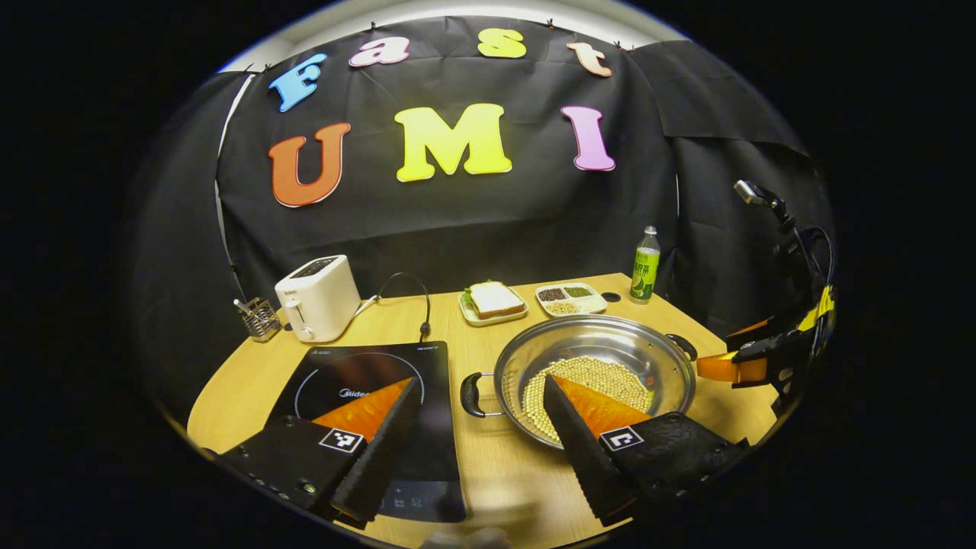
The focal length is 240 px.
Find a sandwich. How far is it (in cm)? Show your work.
Position in the image: (494, 302)
Edge pixels: (469, 303), (515, 294)
Apparent span = sqrt((515 - 469)**2 + (303 - 294)**2) = 47 px
True span ~ 10.4 cm
Distance from the camera = focal length * true span / apparent span = 240 * 10.4 / 47 = 53.1 cm
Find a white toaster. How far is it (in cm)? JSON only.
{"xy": [316, 297], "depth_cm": 38.1}
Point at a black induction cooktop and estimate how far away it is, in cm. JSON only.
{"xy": [432, 422], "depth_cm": 21.4}
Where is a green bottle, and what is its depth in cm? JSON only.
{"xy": [646, 266], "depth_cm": 42.0}
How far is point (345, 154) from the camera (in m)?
0.539
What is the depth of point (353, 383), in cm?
26.4
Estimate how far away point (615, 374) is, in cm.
27.4
